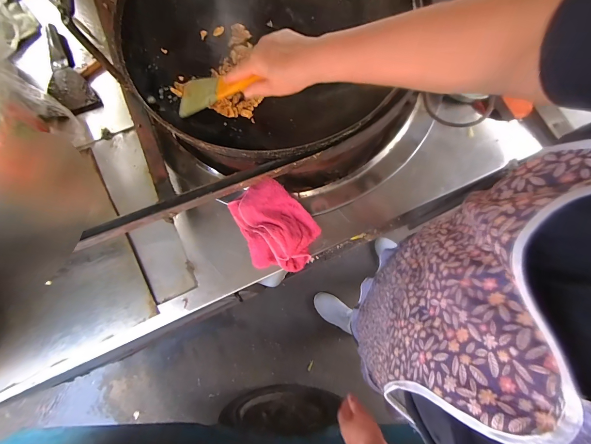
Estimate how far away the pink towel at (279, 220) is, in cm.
53.9
